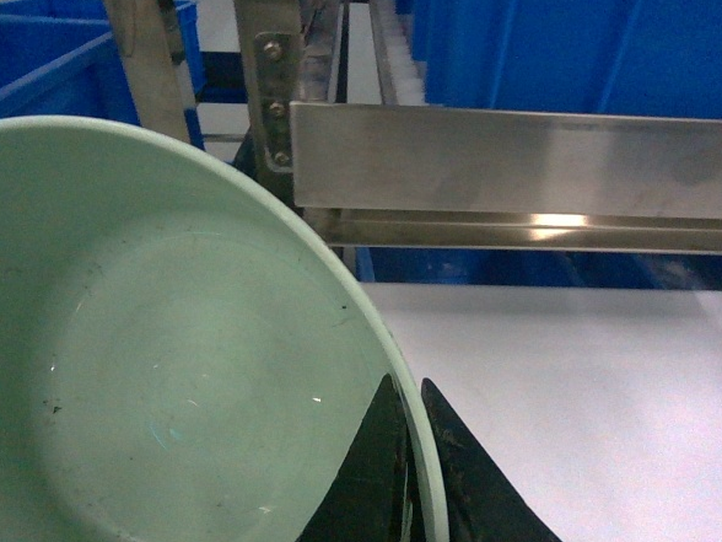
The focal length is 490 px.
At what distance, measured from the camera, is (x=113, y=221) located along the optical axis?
10.4cm

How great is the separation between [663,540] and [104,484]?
1.111 ft

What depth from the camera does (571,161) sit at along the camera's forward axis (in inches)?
12.19

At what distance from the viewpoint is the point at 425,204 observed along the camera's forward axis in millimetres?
334

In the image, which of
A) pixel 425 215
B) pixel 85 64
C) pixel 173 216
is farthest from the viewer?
pixel 85 64

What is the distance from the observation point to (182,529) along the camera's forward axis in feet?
0.381

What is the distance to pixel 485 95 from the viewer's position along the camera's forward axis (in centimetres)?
31.0

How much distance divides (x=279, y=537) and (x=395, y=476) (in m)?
0.055

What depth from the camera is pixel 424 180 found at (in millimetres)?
322

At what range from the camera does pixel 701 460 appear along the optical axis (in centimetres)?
34.5

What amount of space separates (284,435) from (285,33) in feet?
1.152

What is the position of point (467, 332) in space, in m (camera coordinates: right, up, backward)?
(0.090, -0.052, -0.415)

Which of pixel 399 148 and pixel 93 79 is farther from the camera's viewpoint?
pixel 93 79

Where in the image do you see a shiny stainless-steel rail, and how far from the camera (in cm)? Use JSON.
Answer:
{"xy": [512, 160], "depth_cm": 31.0}

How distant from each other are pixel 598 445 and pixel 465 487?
336 mm

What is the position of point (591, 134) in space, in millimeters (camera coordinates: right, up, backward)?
(139, 83, -297)

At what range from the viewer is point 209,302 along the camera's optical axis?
0.113 m

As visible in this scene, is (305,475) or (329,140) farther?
(329,140)
